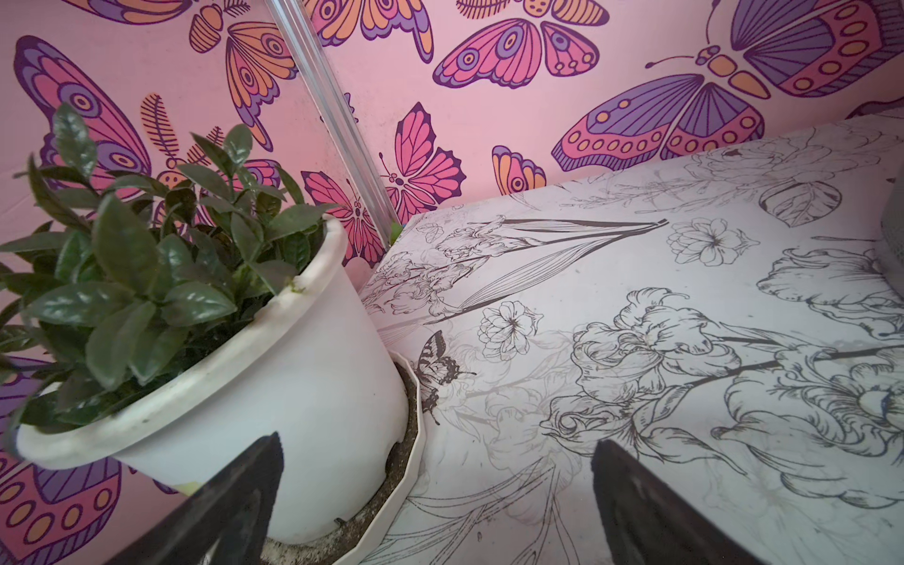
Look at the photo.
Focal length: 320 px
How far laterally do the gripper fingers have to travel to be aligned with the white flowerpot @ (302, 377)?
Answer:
Left 63 mm
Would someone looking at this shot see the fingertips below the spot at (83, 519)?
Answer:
No
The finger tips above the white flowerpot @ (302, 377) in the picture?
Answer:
No
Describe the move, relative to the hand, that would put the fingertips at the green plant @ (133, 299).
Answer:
Left 95 mm; up 37 mm; forward 23 mm
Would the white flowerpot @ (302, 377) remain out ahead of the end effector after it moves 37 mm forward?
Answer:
Yes
